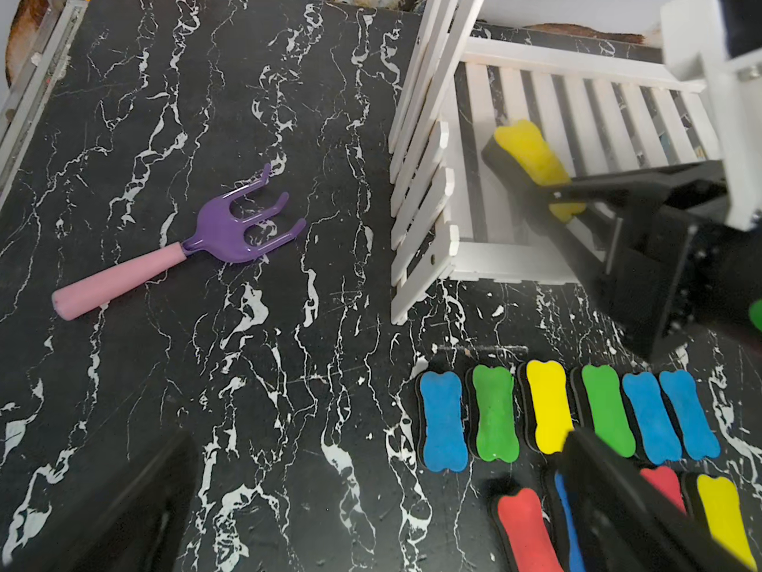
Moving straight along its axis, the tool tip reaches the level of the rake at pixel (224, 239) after 26.0 centimeters.
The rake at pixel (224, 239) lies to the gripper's left.
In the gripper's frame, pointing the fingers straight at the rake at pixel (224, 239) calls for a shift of 14.7 centimeters to the left and 8.4 centimeters down.
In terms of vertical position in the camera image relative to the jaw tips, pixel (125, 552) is further down.
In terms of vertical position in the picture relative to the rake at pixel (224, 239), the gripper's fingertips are further down.
